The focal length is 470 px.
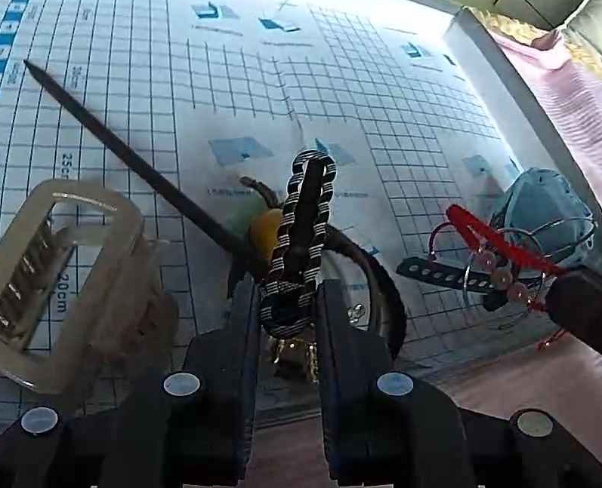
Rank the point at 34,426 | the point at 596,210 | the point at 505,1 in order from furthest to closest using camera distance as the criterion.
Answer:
the point at 505,1 > the point at 596,210 > the point at 34,426

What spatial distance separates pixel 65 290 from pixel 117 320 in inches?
1.55

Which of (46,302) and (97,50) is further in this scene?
(97,50)

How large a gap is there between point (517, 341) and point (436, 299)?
0.041 meters

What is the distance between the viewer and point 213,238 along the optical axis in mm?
152

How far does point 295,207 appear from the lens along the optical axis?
0.437ft

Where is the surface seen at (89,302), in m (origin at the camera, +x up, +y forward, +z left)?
(-0.016, 0.109, 0.053)

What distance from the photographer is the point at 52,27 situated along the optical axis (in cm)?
18.3

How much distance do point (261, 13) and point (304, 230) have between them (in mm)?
180

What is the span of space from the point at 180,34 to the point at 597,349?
230 mm

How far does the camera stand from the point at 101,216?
155 millimetres

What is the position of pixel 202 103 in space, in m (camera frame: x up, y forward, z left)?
(0.062, 0.197, 0.044)

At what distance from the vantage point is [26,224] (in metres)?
0.115

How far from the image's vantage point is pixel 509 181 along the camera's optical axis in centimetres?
26.3

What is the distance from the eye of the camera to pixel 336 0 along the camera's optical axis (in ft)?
0.920

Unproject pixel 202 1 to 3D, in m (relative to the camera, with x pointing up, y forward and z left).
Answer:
(0.138, 0.236, 0.057)

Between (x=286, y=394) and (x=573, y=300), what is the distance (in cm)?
9.8

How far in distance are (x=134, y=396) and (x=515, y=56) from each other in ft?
1.342

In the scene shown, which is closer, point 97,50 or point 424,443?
point 424,443

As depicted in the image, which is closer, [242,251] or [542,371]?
[242,251]

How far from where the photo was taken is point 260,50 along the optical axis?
0.234 m

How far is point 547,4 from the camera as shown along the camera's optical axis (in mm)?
958

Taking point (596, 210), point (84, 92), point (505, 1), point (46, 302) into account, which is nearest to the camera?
point (46, 302)
